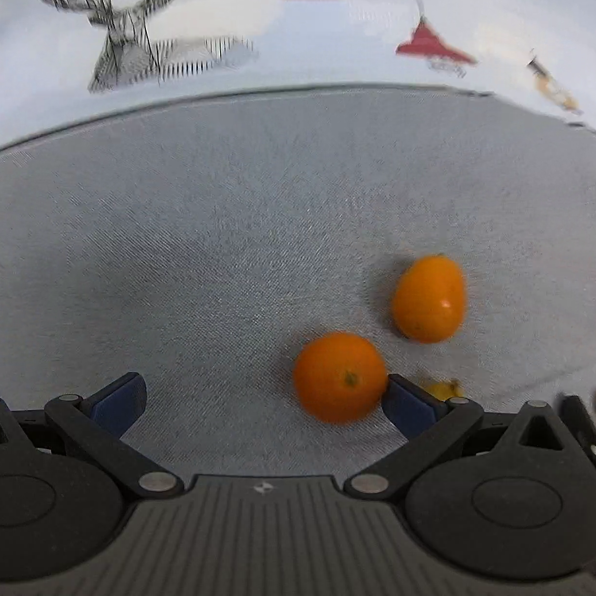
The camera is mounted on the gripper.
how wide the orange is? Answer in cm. 3.7 cm.
